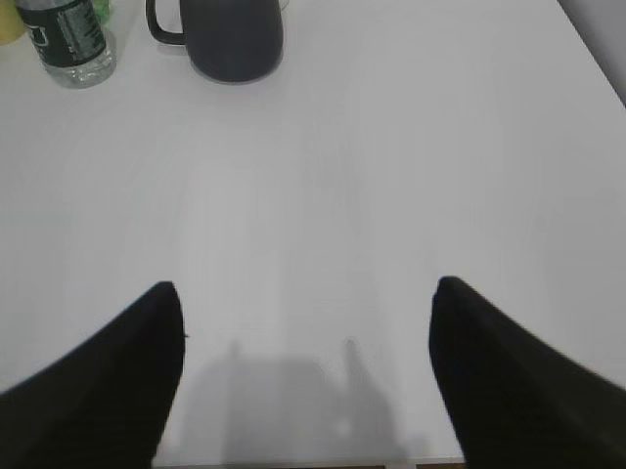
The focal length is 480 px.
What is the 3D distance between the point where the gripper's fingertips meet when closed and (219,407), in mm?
178

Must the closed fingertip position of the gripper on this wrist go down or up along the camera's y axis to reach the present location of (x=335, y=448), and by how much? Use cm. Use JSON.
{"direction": "down", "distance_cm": 9.9}

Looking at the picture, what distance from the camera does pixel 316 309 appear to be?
0.305m

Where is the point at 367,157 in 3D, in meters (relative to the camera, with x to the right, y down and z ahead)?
(0.041, -0.047, 0.381)

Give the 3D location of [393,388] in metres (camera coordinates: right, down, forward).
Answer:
(0.045, 0.099, 0.278)

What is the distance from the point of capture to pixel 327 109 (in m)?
0.413

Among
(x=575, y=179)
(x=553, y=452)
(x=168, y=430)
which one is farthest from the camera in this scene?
(x=575, y=179)

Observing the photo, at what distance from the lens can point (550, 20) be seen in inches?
19.56

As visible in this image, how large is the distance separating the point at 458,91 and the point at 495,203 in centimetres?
12.6

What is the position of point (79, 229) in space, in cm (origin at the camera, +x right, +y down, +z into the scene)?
(-16.5, 0.9, 33.8)

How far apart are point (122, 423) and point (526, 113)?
410 millimetres

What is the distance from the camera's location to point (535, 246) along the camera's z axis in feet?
1.099

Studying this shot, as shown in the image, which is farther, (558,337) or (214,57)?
(214,57)

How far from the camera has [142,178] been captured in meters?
0.366

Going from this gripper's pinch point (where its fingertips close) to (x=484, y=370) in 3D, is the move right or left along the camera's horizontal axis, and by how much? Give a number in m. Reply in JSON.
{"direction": "right", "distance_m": 0.033}

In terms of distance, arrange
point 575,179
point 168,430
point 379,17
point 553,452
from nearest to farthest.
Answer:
point 553,452, point 168,430, point 575,179, point 379,17

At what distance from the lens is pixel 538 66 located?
450mm

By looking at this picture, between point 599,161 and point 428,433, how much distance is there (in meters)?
0.257

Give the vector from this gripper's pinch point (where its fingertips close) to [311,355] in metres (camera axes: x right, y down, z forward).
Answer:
(-0.001, 0.058, 0.167)

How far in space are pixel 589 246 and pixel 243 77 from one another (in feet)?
0.990

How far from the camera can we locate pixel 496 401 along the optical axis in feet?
0.280

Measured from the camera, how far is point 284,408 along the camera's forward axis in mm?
271

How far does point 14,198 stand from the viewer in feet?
1.163

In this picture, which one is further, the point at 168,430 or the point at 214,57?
the point at 214,57

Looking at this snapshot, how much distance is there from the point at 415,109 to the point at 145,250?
0.248 meters

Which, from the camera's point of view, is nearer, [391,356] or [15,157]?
[391,356]

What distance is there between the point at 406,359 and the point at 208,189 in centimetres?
18.6
